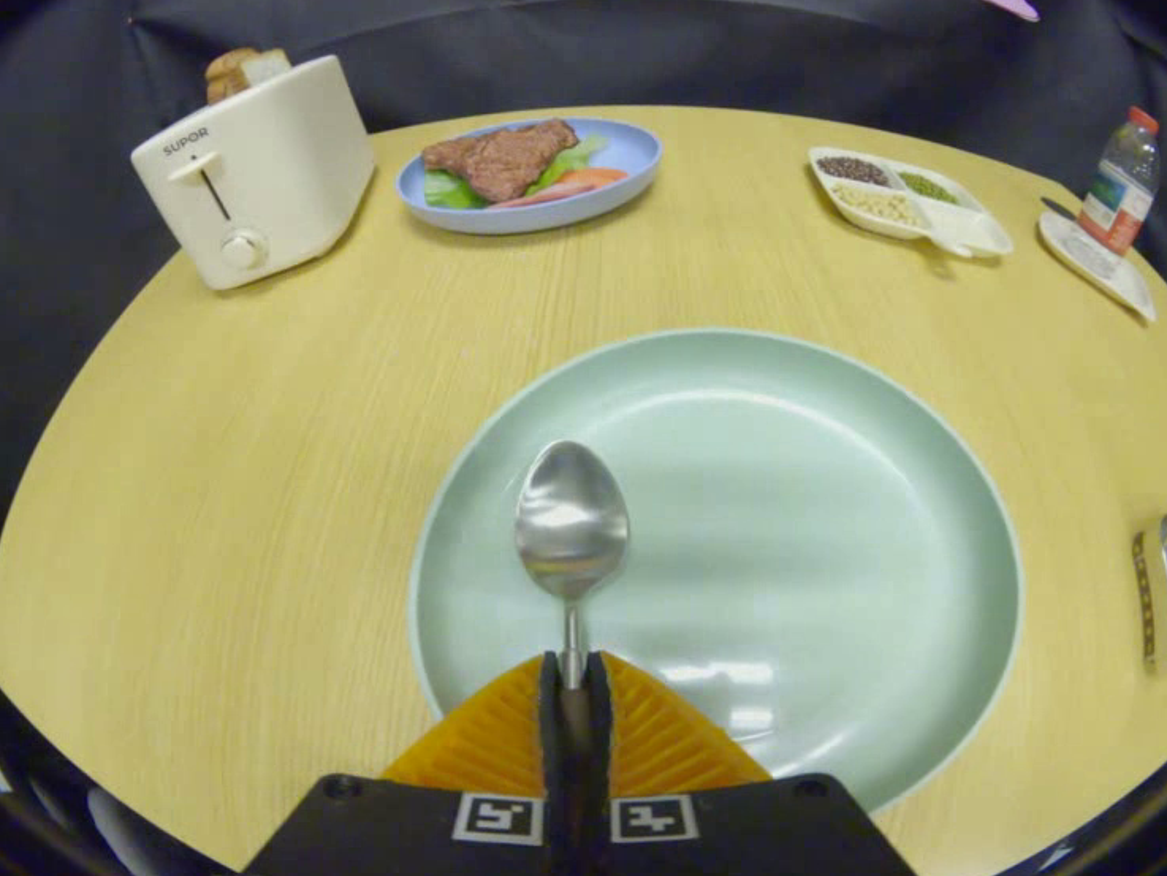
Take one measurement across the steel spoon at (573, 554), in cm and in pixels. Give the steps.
True size: about 3.6 cm
Edge pixels: (527, 573), (629, 531)
Size in pixels = sqrt((629 - 527)^2 + (573 - 531)^2) = 110 px
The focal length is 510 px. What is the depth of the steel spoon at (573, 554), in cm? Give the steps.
Depth = focal length * true size / size in pixels = 510 * 3.6 / 110 = 16.7 cm
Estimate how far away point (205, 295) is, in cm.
31.3
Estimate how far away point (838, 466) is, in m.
0.18
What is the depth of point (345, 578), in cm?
17.1
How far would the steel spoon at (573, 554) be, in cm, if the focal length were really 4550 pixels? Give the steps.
Depth = focal length * true size / size in pixels = 4550 * 3.6 / 110 = 148.9 cm
